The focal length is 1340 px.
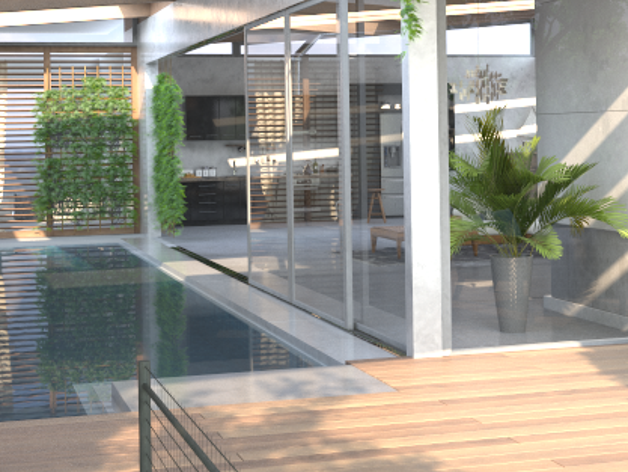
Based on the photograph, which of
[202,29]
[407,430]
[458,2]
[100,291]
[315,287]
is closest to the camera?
[407,430]

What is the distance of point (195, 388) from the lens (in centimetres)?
832

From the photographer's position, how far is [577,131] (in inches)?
372

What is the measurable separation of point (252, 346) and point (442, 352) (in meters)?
1.81

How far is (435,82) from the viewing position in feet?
29.8

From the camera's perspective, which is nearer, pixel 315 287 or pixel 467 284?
pixel 467 284

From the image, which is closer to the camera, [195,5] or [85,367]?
[85,367]

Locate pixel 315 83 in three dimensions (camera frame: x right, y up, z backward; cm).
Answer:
(1, 131, -1140)

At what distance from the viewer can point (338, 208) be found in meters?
10.9

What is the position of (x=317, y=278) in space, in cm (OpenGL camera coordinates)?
(3, -36, -1159)

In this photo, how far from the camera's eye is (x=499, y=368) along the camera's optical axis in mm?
8712

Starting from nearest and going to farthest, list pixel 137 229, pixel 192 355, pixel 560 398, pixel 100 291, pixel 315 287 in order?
pixel 560 398, pixel 192 355, pixel 315 287, pixel 100 291, pixel 137 229

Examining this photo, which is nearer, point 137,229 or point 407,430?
point 407,430

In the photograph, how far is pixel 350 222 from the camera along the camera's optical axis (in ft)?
35.0

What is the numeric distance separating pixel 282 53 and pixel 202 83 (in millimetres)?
11662

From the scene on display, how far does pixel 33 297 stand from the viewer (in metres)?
14.0

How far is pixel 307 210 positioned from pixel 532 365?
3508 mm

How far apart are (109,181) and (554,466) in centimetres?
1645

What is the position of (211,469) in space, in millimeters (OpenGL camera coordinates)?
(-209, -478, -2802)

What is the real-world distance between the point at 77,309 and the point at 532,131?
537 centimetres

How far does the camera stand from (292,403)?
25.4ft

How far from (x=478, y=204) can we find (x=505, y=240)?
0.33m

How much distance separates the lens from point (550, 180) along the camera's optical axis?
9421 millimetres
